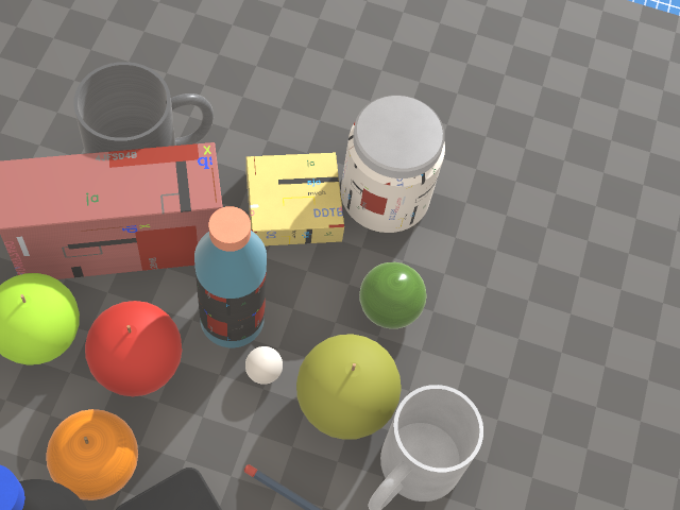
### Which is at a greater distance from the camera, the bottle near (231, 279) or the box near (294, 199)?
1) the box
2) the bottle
1

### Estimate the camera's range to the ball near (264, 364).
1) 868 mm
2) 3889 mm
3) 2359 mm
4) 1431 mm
1

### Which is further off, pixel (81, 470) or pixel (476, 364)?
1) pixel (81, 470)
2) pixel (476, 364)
2

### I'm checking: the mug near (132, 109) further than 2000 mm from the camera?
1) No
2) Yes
1

